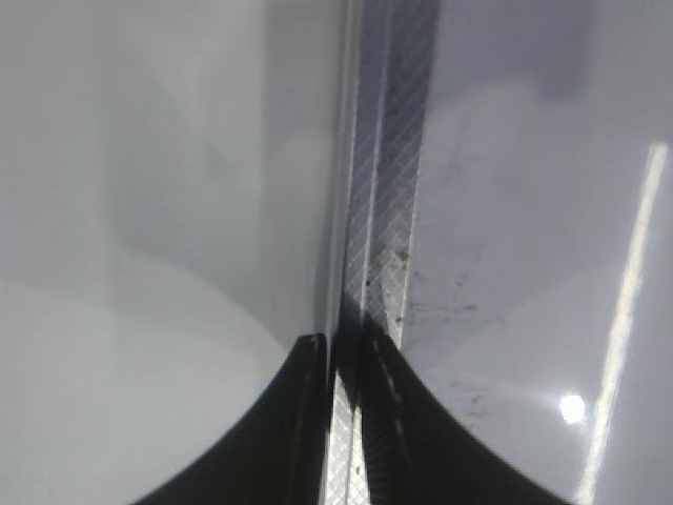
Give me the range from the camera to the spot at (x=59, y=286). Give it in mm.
107mm.
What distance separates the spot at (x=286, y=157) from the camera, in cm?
10.7cm.
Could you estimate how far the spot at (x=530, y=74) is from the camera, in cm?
11.0cm.
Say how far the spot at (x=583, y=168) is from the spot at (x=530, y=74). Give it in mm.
25mm.
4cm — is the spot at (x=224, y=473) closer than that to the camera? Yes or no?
No.
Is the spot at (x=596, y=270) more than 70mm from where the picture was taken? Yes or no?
Yes.
